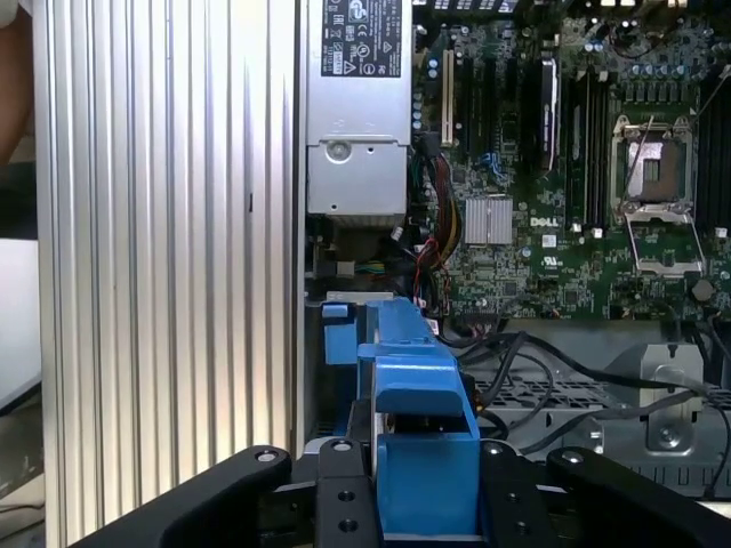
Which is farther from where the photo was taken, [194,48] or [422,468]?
[194,48]

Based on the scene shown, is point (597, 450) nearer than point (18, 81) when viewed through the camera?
Yes

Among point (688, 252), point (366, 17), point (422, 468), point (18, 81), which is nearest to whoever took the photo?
point (422, 468)

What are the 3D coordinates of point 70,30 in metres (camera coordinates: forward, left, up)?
(0.445, 0.293, 0.249)

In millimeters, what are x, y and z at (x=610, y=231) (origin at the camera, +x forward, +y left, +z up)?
(419, -230, 46)

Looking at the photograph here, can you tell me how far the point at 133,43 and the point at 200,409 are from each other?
37.2 centimetres

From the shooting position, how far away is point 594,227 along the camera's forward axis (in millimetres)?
409

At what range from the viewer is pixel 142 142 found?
17.55 inches

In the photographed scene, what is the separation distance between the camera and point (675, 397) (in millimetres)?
318

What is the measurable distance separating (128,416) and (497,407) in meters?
0.361

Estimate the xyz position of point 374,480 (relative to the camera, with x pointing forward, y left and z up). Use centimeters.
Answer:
(10.5, -0.2, -4.7)

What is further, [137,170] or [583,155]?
[137,170]

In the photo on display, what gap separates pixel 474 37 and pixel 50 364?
0.528 metres

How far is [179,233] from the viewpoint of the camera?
0.449 meters

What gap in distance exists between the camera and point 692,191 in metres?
0.420

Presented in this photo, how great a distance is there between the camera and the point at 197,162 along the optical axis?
44.8 cm

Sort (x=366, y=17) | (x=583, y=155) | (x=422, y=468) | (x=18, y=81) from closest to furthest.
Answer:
(x=422, y=468) → (x=366, y=17) → (x=583, y=155) → (x=18, y=81)

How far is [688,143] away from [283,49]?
1.303ft

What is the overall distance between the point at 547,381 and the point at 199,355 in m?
0.345

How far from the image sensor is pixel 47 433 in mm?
459

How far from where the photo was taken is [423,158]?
1.251 feet

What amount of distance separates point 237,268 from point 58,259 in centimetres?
18.4

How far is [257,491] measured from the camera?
0.102 m
